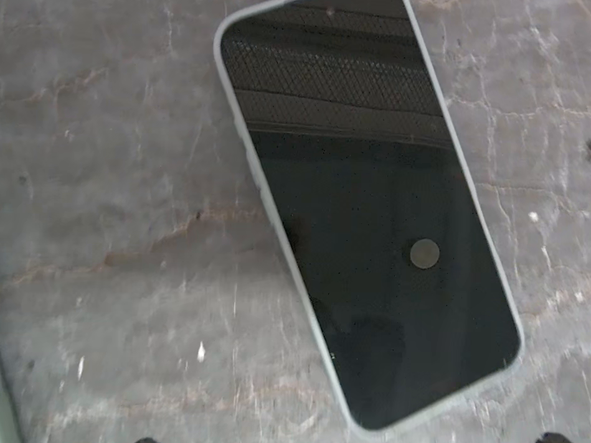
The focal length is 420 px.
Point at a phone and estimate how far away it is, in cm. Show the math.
Position in the image: (324, 62)
Edge pixels: (276, 232), (465, 167)
Size in the image = sqrt((465 - 276)**2 + (232 - 167)**2) = 200 px
Real size ~ 7.6 cm
Distance = focal length * real size / size in the image = 420 * 7.6 / 200 = 16.0 cm
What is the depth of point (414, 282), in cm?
15.5
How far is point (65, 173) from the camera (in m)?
0.146
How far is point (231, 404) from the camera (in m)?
0.151
